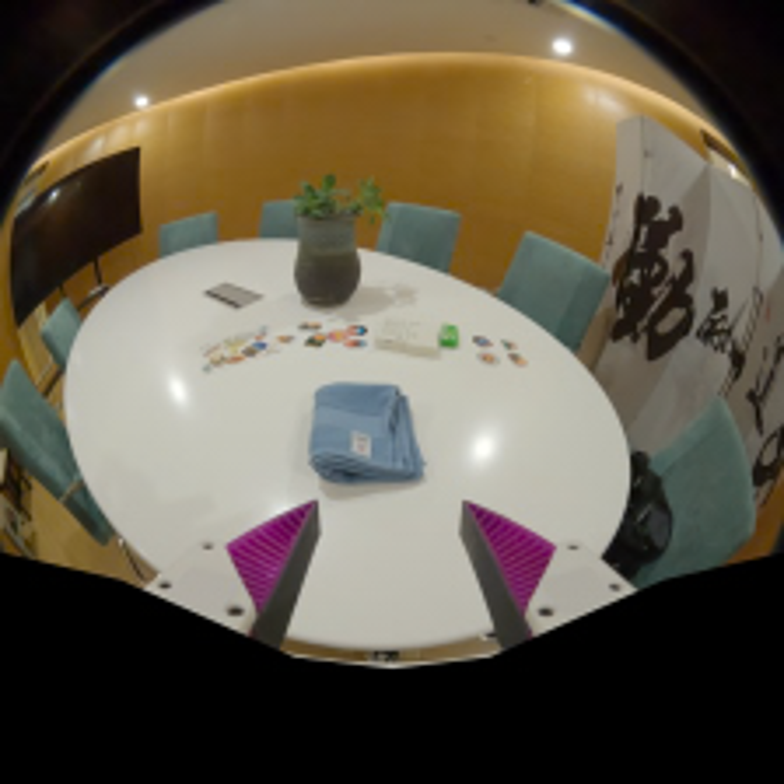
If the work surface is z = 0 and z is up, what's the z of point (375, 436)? It's 3.9 cm up.
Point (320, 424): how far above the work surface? It's 5.7 cm up.
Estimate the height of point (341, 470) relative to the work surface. It's 3.1 cm up.
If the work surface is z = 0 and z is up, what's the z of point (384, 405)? It's 4.9 cm up.
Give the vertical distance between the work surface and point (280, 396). It's 0.0 cm up.
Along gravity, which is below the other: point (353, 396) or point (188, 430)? It's point (188, 430).
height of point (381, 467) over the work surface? It's 3.9 cm up.
